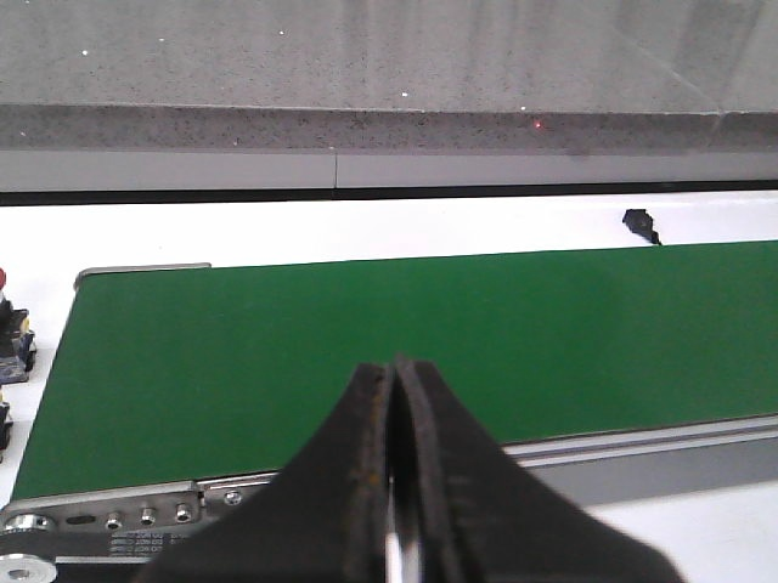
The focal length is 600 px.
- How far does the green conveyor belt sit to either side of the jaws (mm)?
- left: 99 millimetres
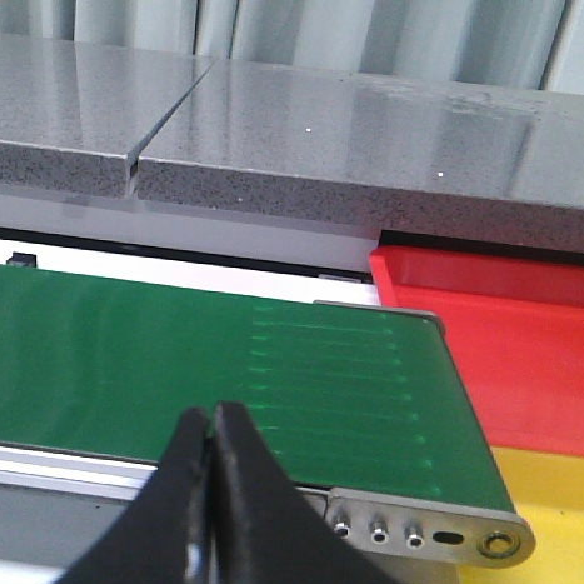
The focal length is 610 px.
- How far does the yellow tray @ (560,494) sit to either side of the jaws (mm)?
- right: 185 millimetres
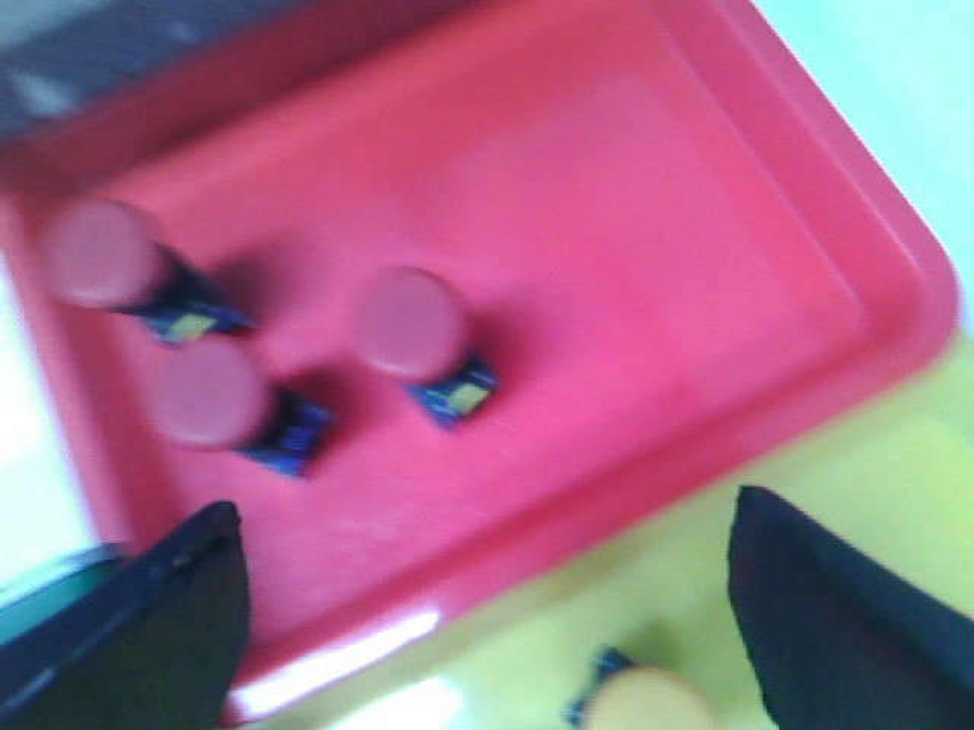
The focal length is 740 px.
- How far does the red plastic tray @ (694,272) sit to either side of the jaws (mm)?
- right: 89 millimetres
